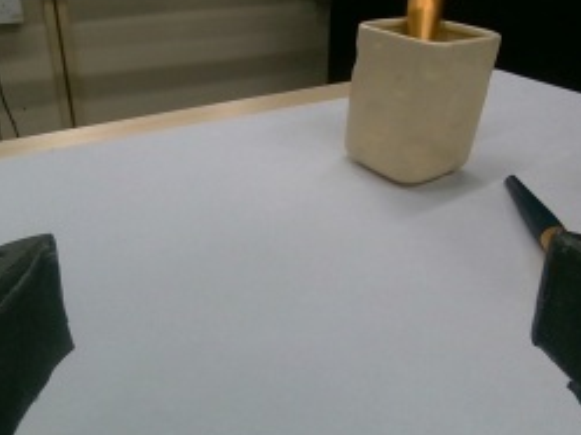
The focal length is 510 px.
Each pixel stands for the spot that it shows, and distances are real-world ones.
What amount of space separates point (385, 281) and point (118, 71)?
4.661ft

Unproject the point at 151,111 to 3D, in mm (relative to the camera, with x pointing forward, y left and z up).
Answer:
(1626, 455, 347)

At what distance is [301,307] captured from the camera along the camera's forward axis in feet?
0.885

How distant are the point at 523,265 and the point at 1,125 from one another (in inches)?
56.01

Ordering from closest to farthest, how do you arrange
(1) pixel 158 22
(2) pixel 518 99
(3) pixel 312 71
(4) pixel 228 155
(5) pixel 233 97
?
(4) pixel 228 155 → (2) pixel 518 99 → (1) pixel 158 22 → (5) pixel 233 97 → (3) pixel 312 71

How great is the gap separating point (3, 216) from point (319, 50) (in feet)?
5.826

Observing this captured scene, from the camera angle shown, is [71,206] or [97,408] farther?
[71,206]

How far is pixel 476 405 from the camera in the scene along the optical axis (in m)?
0.224

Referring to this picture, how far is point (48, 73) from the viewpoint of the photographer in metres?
1.368

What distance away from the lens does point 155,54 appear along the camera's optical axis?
1550 millimetres

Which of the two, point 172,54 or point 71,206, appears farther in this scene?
point 172,54

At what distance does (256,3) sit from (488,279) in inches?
62.79

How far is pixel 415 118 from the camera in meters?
0.365

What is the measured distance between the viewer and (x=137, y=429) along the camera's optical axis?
198 mm

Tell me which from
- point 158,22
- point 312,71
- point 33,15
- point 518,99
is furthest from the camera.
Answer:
point 312,71

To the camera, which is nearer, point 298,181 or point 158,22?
point 298,181

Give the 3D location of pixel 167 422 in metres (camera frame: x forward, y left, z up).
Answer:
(0.202, 0.050, -0.083)

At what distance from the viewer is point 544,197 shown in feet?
1.307

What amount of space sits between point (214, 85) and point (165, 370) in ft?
5.275

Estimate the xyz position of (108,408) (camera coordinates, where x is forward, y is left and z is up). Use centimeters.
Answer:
(20.5, 7.6, -8.0)

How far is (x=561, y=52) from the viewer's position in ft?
3.060

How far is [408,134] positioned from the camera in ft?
1.221

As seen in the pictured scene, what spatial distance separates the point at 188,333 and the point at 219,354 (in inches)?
0.81
